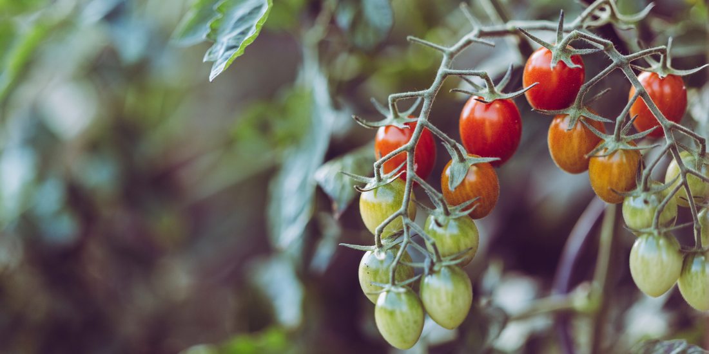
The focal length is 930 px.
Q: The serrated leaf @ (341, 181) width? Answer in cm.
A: 2.5 cm
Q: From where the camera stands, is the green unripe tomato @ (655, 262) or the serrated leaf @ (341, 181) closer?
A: The green unripe tomato
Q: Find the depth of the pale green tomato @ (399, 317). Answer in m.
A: 0.411 m
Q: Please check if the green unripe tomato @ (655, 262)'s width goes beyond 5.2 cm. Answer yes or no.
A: No
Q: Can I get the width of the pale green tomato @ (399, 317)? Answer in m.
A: 0.022 m
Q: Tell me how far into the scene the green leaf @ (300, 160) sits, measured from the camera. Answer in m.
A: 0.614 m
